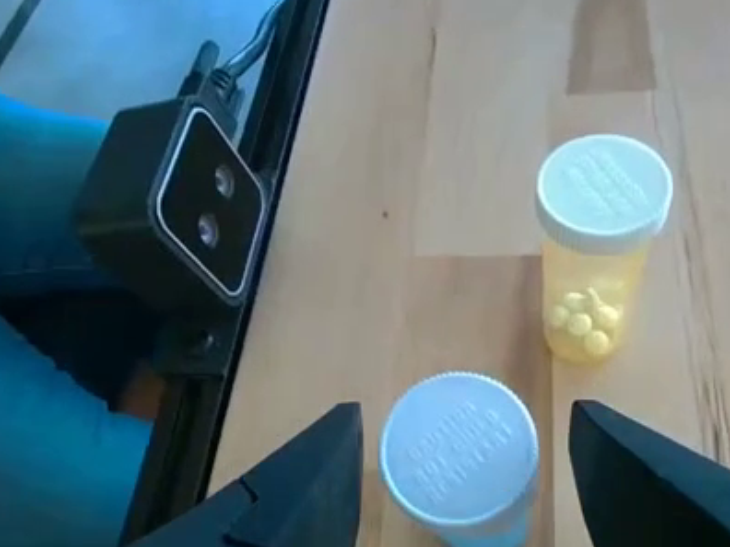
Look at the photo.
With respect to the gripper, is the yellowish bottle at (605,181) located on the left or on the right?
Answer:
right
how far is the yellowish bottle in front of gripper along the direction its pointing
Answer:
Around 2.4 cm to go.
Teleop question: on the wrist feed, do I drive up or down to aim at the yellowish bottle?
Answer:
Move up in the image.
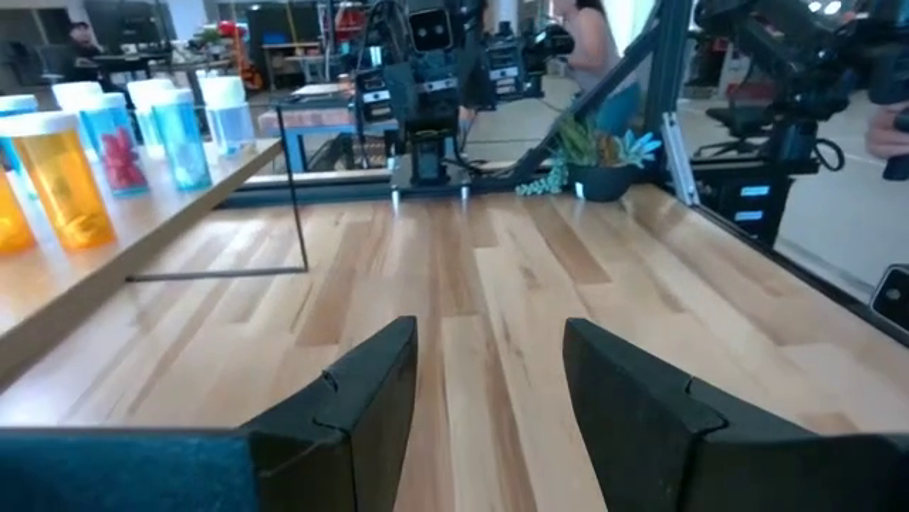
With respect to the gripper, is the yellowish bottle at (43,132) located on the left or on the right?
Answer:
left
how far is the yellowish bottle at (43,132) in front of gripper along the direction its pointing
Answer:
Around 11.0 cm to go.
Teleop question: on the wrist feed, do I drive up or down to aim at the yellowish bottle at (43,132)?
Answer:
Move up in the image.
